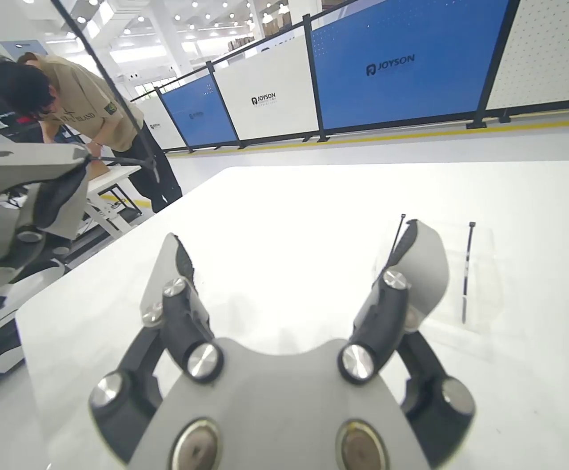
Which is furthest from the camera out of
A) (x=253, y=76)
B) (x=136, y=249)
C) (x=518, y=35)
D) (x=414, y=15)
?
(x=253, y=76)

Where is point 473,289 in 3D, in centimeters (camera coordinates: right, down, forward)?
(18.5, 6.3, 20.1)

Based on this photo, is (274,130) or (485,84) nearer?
(485,84)

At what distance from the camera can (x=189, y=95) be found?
277.3 centimetres

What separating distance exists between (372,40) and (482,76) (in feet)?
2.910

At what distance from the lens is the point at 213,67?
2394 mm

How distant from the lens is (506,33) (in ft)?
4.185

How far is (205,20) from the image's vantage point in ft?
13.900

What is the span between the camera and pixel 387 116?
6.584ft

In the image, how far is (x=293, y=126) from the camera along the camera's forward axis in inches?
98.65

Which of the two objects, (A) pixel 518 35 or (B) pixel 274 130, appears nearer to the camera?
(A) pixel 518 35

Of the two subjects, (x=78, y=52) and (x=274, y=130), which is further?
(x=78, y=52)

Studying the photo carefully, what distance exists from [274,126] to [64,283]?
2633mm

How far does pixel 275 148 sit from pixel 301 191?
234.3 cm

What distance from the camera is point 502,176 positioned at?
0.989 feet

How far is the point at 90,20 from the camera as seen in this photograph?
12.222 feet

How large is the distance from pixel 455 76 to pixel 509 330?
2.202 meters

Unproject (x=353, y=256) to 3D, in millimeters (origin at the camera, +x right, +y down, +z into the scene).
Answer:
(88, 41, 270)

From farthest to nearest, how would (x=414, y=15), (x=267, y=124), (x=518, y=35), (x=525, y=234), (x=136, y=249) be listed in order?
(x=267, y=124), (x=414, y=15), (x=518, y=35), (x=136, y=249), (x=525, y=234)

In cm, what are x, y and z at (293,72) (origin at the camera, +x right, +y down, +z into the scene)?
(5.8, -161.3, 210.1)

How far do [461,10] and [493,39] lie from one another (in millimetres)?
294

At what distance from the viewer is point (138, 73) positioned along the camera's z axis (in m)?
4.110

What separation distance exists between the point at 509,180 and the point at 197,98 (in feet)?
11.120
